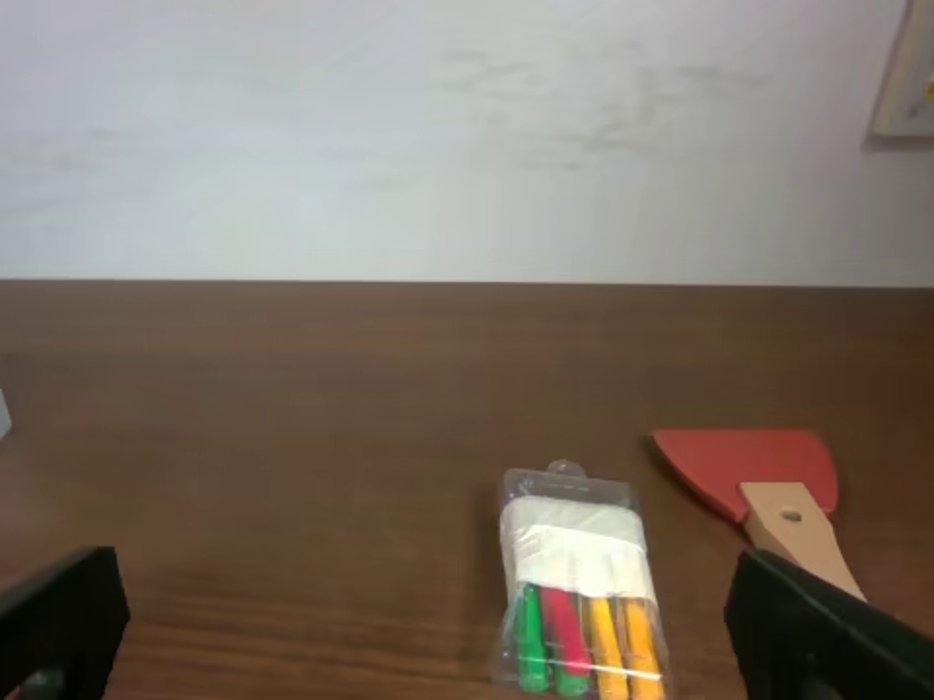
Question: What is the current distance between the fingertips and the scraper near (x=759, y=485)? Use millimeters. A rough figure will do. Format: JSON
Answer: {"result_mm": 304}

Question: Which direction along each gripper axis, and how far, to get the fingertips on the markers near (x=584, y=597)? Use millimeters. A rough figure will do. Format: JSON Count right and down and forward as positive.
Answer: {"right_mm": 67, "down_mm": 130, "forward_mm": 121}

